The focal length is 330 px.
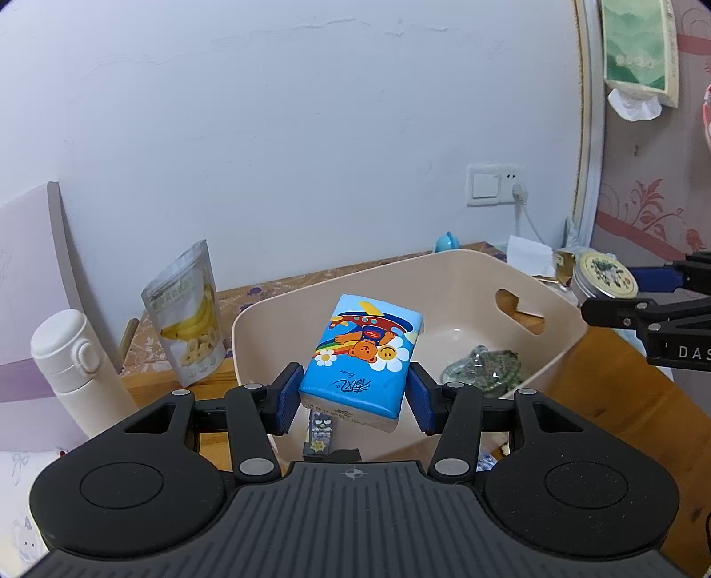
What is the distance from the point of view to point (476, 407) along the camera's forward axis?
3.39 inches

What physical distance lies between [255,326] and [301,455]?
134 mm

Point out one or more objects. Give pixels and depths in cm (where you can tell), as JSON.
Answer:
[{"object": "beige plastic bin", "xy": [557, 351]}, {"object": "blue cartoon tissue pack", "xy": [362, 356], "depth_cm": 14.1}, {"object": "banana-chip pouch", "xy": [186, 316], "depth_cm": 35.5}, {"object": "crumpled clear packet", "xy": [484, 371]}, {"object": "white flask", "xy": [73, 369]}]

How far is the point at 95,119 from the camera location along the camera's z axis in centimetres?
36.7

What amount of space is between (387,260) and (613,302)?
1.659 ft

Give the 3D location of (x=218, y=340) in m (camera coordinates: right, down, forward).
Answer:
(-0.179, 0.065, 0.409)

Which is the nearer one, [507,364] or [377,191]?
[507,364]

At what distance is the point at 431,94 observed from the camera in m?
0.525

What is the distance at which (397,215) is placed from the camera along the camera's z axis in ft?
2.049

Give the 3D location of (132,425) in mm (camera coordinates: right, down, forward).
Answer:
(-60, 37, 70)

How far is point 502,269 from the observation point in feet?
1.167

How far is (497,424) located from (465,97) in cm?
64.3

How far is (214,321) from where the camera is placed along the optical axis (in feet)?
1.323

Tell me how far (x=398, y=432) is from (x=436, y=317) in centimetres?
16.8

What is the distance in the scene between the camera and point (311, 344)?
1.182ft

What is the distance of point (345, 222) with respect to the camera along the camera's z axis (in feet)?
1.970

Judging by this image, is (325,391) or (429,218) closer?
(325,391)
